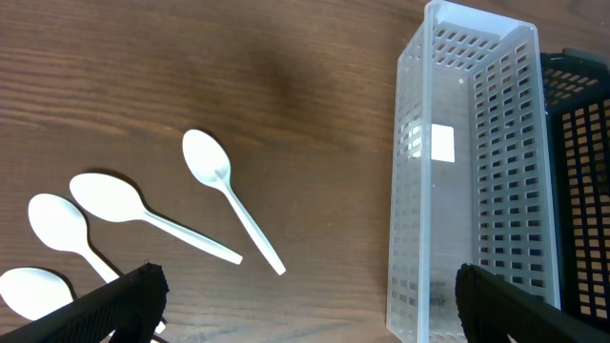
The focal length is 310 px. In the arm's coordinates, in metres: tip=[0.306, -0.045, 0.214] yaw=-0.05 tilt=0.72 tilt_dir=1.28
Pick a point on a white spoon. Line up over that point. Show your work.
White spoon: at (206, 157)
Spot straight below the gripper: (258, 257)
Offset right in the picture ~ -0.058 m
Offset up in the picture ~ 0.097 m
Picture right, in the arm's axes = (cos(yaw), sin(yaw)) = (cos(-0.05), sin(-0.05)) = (0.999, -0.050)
Picture up, in the arm's axes = (-sin(yaw), cos(yaw)) = (0.050, 0.999)
Move = offset right * picture right + offset up * picture up = -0.058 * (0.999, -0.050) + 0.097 * (0.050, 0.999) = (-0.053, 0.100) m
Goal = tip + move = (0.306, -0.045) + (-0.053, 0.100) = (0.253, 0.055) m
Length of the move = sqrt((-0.053)**2 + 0.100**2) = 0.113 m
Already lined up (within 0.02 m)? 0.113 >= 0.02, so no
